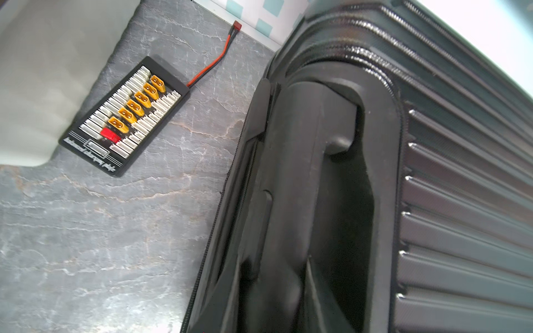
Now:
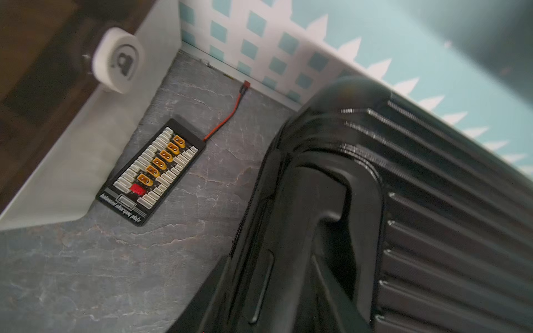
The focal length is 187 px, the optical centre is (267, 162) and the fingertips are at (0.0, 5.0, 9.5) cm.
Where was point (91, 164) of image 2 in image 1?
[48, 97]
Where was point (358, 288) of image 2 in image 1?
[378, 222]
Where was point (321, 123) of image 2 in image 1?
[321, 27]
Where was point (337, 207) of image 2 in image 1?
[347, 132]
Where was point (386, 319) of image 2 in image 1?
[411, 254]
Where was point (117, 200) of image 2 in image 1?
[86, 146]
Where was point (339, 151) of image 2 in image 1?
[346, 58]
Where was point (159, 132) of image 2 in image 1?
[133, 72]
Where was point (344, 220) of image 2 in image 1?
[355, 146]
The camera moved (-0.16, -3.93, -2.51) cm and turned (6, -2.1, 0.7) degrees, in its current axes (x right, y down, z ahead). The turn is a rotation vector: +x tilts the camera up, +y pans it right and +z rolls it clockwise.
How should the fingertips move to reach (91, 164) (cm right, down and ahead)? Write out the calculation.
Match in image 1: (48, 97)
Lens distortion: small
With the camera's turn undone = (48, 97) rotated by (-6, 2.1, -0.7) degrees = (69, 123)
Disparity in y = 123 - 164 = -41 px
Pixels from centre = 123 - 162 = -39 px
Depth = (focal length * move down - pixels from centre * move ahead) / disparity = (187 * (-3.93) - (-39) * (-2.51)) / (-41) = (-734.91 - 97.89) / (-41) = -832.8 / (-41) = 20.3 cm
Right of the camera ≈ -19.3 cm
Down from the camera ≈ 0.2 cm
From the fingertips = (right, down, depth) - fingertips = (-19.3, 0.2, 20.3) - (0.0, 5.0, 9.5) = (-19.3, -4.8, 10.8) cm
Between the fingers? no
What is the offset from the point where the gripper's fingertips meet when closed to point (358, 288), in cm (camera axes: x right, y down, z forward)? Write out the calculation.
Match in image 1: (378, 222)
Lens distortion: small, but non-square pixels can throw off triangulation
Estimated depth ≈ 12.0 cm
Right of the camera ≈ 5.8 cm
Down from the camera ≈ 7.6 cm
From the fingertips = (right, down, depth) - fingertips = (5.8, 7.6, 12.0) - (0.0, 5.0, 9.5) = (5.8, 2.6, 2.5) cm
Between the fingers? no
